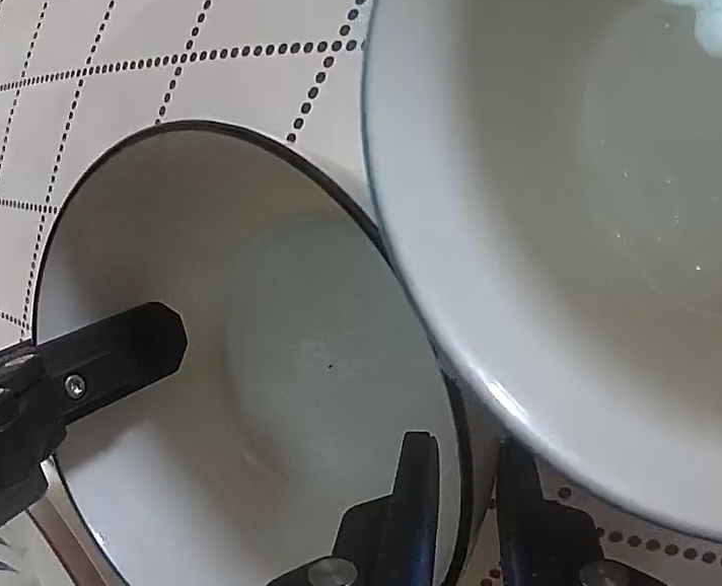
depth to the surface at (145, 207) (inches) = 5.4
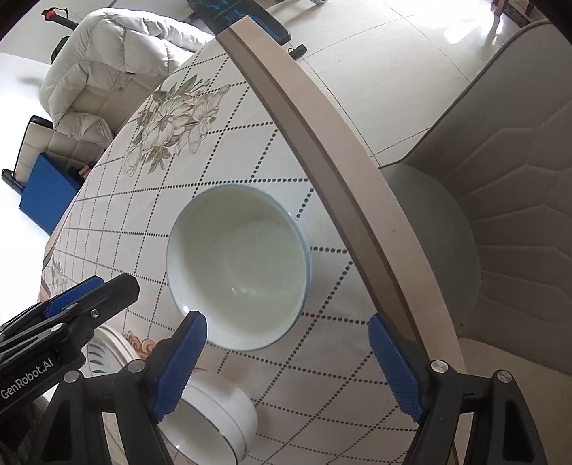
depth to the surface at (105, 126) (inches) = 28.4
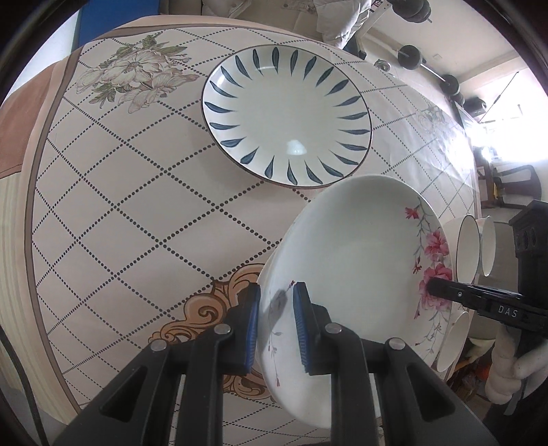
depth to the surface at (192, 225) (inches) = 7.2
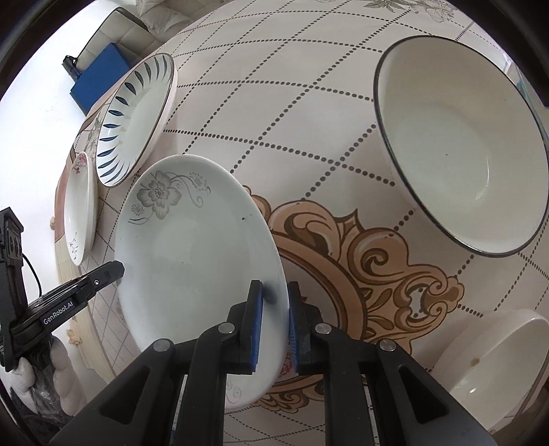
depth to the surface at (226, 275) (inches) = 6.0
